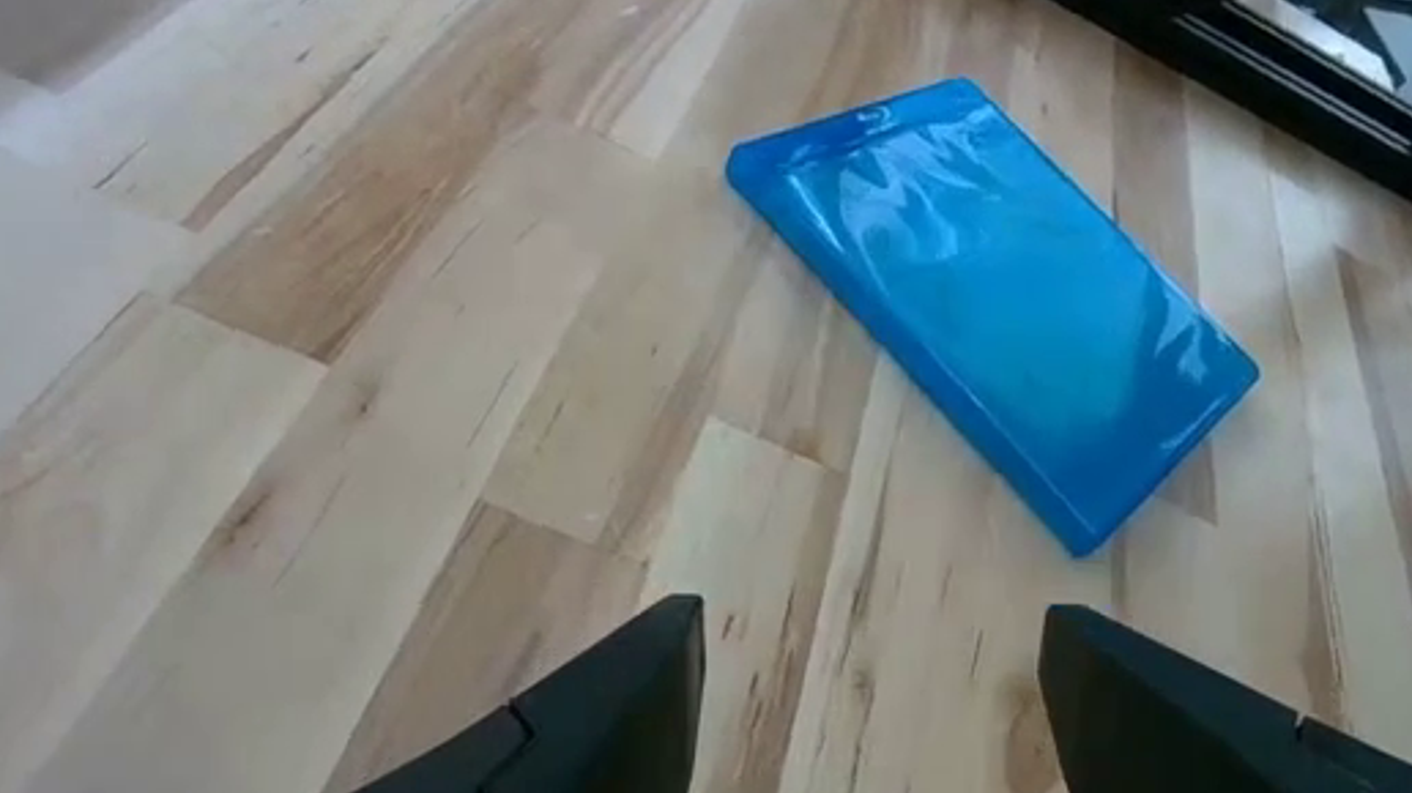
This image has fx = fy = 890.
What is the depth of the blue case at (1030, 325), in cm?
31.1
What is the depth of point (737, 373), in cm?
26.0
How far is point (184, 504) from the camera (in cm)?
18.4
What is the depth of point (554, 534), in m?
0.21
